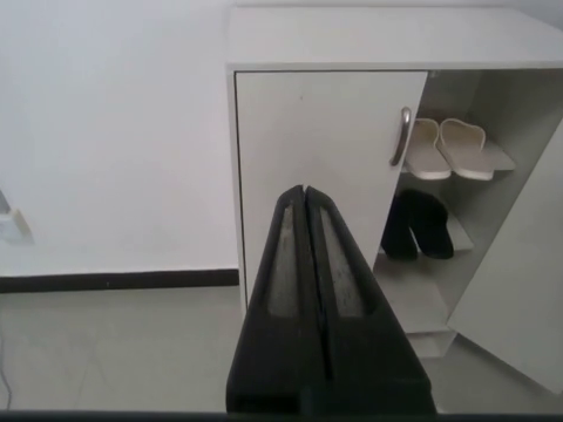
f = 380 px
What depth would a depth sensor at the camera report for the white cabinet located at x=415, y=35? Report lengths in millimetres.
Approximately 628 mm.

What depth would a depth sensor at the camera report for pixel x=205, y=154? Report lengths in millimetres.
Approximately 975 mm.

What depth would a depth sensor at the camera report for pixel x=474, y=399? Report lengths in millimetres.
Approximately 1075 mm.

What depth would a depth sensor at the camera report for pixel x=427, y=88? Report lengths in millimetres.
Approximately 910 mm.

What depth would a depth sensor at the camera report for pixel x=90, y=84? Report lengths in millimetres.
Approximately 839 mm.

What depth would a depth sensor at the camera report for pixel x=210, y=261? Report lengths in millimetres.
Approximately 1234 mm.

